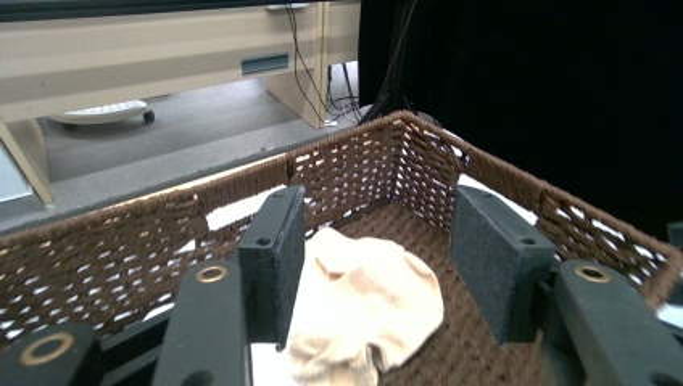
Q: Report the point-to-point distance between the tan cloth at pixel [363, 296] and point [111, 200]. [centimeters] Leave out the unit.
A: 133.3
Q: Report the point-to-point distance between point [447, 169] and point [471, 135]. [centimeters] Leave out the unit.
A: 123.7
Q: Report the point-to-point distance between point [150, 248] and point [239, 89]. [centimeters] Leave out the unit.
A: 203.5
Q: Report the point-to-point distance between point [145, 256] and point [477, 66]. [centimeters] Leave out the unit.
A: 140.9
Q: which is nearer, point [111, 200] or the tan cloth at pixel [363, 296]
A: tan cloth at pixel [363, 296]
Q: Tell me if point [447, 169] is beyond 59 centimeters from the camera. Answer yes or no.
A: No.
Q: How much further from the lens than point [477, 66] is point [239, 89] (centimeters)? Leave out the unit.
A: 76.2
Q: Depth to point [150, 248], please. [centimeters] Leave out the unit.
A: 26.9
